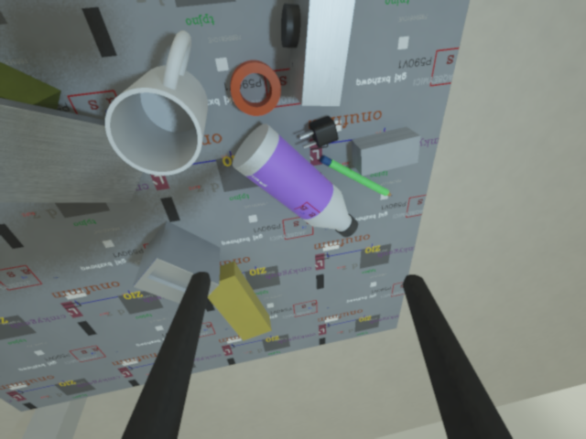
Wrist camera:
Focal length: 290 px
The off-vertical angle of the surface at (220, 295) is 90°.
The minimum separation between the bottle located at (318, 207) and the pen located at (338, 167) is 0.013m.
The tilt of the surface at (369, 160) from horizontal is 0°.
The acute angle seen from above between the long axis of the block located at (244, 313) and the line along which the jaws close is 71°.
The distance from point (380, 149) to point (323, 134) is 0.070m.
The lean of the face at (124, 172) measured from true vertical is 54°.
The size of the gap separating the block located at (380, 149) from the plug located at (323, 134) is 0.027m.
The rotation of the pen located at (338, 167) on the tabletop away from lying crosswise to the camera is 32°.
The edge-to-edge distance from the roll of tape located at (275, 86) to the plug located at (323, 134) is 0.042m.
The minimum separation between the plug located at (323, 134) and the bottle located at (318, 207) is 0.008m.
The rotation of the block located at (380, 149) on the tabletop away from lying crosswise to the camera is 10°.
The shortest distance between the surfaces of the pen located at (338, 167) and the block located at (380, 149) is 0.006m.
